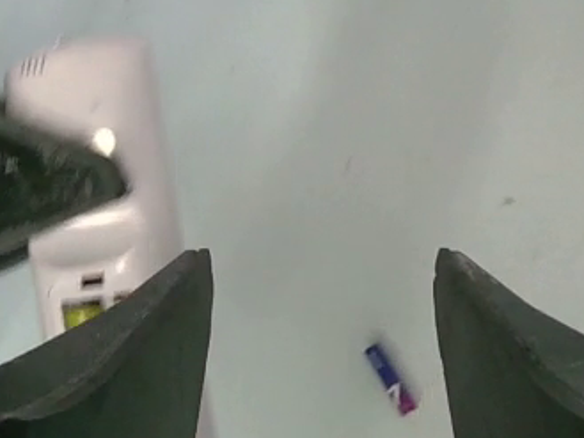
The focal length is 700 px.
**Note to self: check how much farther the point at (425,330) is from the camera than the point at (50,89). Use centimeters. Roughly is fine. Write numbers in words.**
Twenty-one centimetres

**Checking: how far is the point at (421,78) from my camera right now in centimeters? Roughly is fine. Write numbers in words.**
Forty-six centimetres

**What is the distance between the camera and the point at (370,188) in centimeters? Roughly is fine. Write numbers in words.**
Forty-five centimetres

**How far is the point at (581,167) from where the picture was taken in centimeters? Roughly is fine. Write numbers in words.**
Forty-one centimetres

**Please estimate how far the point at (9,369) lies from the point at (581,167). Use centimeters. Roughly is fine. Write numbers in words.**
Thirty-nine centimetres

**How far from the camera would you say the point at (577,123) is in centimeters? Roughly is fine. Write numbers in words.**
Forty-two centimetres

**what depth is the point at (9,369) at
Use centimeters. Roughly is fine. Write numbers in words.**
Nine centimetres

